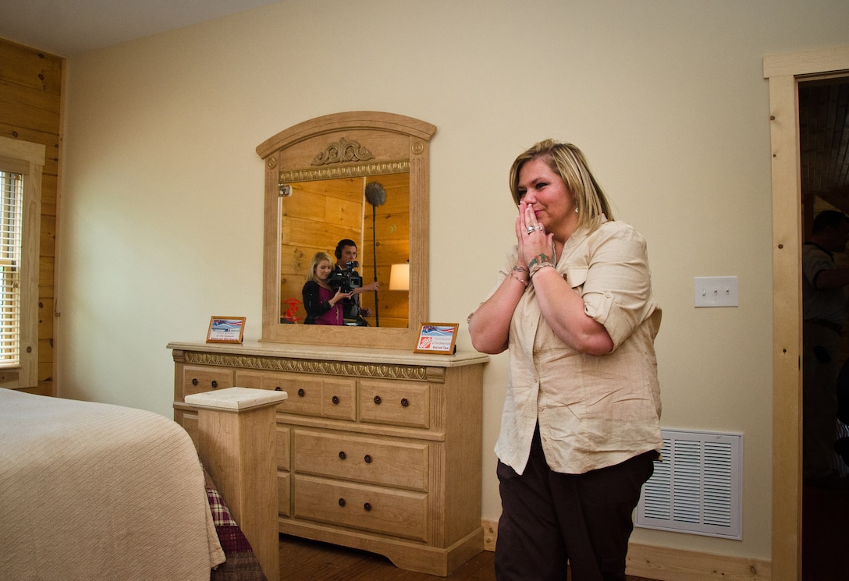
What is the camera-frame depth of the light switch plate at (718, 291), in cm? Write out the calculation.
Opposite edges: (694, 291), (738, 291)
Real size parallel to the image plane: about 17.1 cm
Size in pixels = 738 - 694 = 44 px
Focal length: about 660 px
Distance from the camera = focal length * real size / size in pixels = 660 * 17.1 / 44 = 256.5 cm
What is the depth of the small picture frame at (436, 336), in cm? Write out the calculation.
Opposite edges: (417, 338), (456, 338)
Real size parallel to the image plane: about 17.1 cm
Size in pixels = 456 - 417 = 39 px
Distance from the camera = focal length * real size / size in pixels = 660 * 17.1 / 39 = 289.4 cm
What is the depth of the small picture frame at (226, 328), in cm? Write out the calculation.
Opposite edges: (208, 330), (244, 330)
Real size parallel to the image plane: about 18.8 cm
Size in pixels = 244 - 208 = 36 px
Distance from the camera = focal length * real size / size in pixels = 660 * 18.8 / 36 = 344.7 cm
